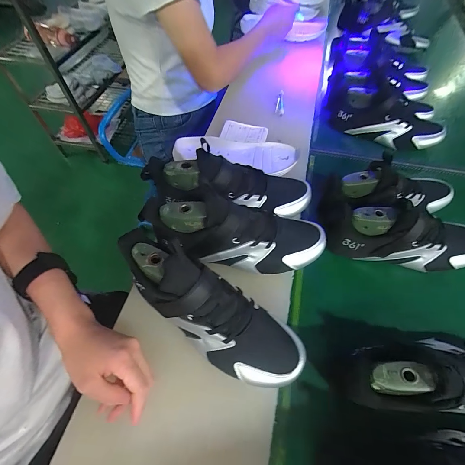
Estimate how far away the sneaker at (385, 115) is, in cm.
61.4
